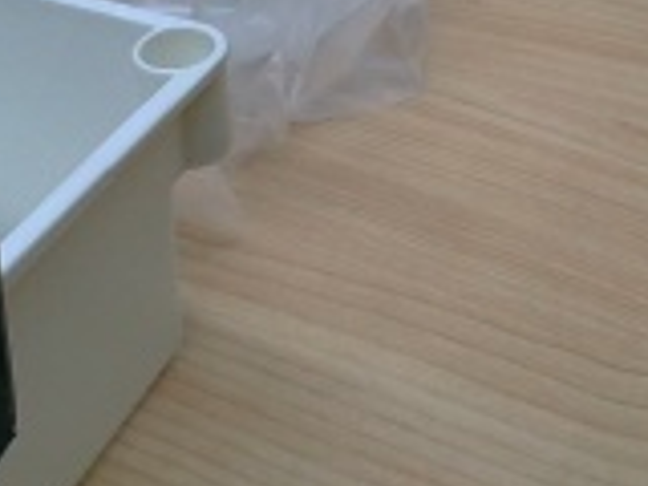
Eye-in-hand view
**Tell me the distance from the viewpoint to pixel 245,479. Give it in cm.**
19.8 centimeters.

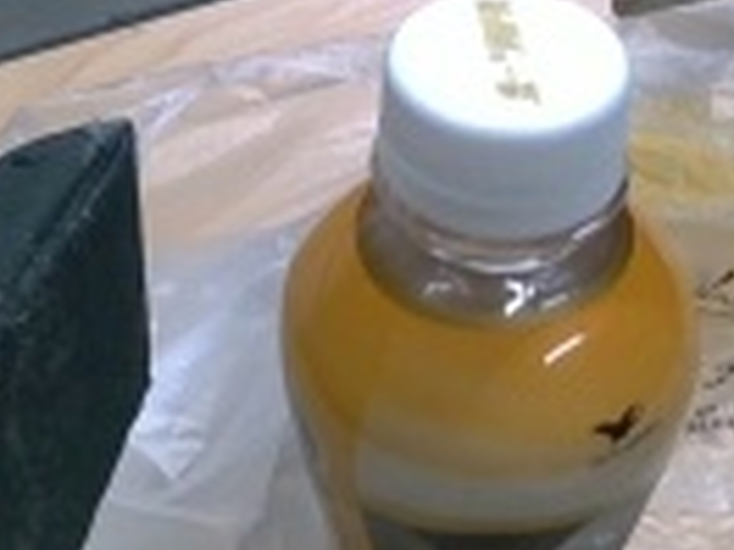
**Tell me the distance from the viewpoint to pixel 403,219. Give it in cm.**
14.8 centimeters.

